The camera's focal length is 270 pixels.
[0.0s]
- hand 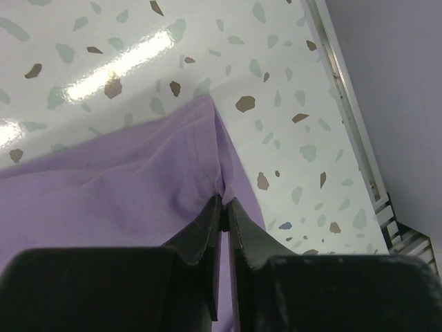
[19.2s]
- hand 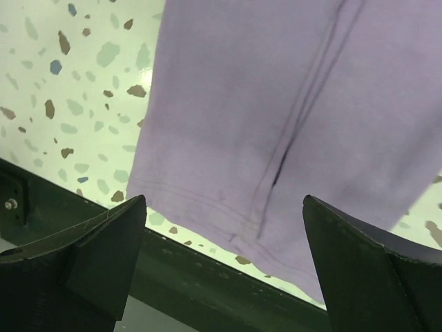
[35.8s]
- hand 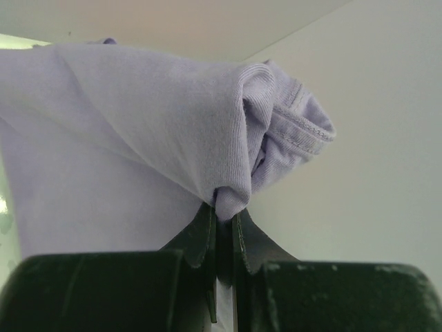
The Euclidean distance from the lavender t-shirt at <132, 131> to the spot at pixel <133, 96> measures 1.7 centimetres.
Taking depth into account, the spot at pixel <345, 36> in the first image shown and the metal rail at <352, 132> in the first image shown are 10.3 centimetres apart.
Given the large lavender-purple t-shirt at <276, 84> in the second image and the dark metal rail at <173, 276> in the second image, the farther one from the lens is the dark metal rail.
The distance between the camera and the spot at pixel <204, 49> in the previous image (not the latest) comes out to 21.3 centimetres.
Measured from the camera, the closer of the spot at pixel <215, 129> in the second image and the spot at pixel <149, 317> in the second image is the spot at pixel <215, 129> in the second image.
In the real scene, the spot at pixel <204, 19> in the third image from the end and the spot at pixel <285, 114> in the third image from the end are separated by 11.3 centimetres, point to point.
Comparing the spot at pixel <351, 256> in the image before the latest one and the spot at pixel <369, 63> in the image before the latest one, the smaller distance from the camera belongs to the spot at pixel <351, 256> in the image before the latest one.
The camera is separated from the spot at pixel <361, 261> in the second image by 8.6 centimetres.
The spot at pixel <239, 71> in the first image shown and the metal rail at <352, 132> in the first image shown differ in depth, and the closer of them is the spot at pixel <239, 71> in the first image shown.
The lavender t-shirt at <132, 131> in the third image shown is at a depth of 13.8 centimetres.
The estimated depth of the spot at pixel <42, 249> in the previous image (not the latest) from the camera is 7.6 centimetres.
